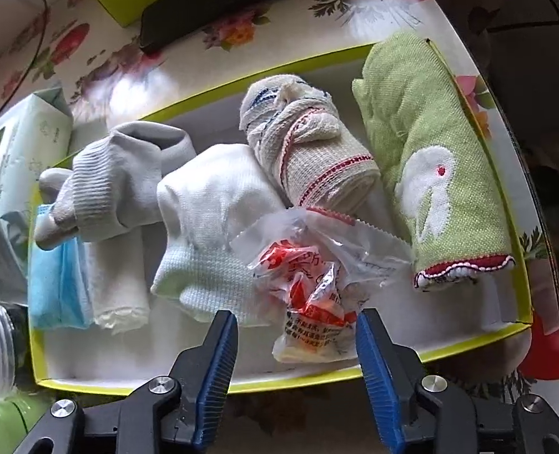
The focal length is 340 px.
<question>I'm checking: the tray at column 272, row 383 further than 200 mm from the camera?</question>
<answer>No</answer>
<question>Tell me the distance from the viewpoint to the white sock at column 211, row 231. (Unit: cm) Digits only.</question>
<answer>14.4</answer>
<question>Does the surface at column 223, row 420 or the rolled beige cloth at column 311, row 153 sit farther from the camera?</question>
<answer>surface at column 223, row 420</answer>
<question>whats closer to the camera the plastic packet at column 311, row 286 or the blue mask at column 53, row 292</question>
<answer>plastic packet</answer>
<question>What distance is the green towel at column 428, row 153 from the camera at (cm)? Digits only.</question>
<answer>11.8</answer>
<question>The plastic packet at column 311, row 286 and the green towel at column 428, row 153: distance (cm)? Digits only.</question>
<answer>6.8</answer>
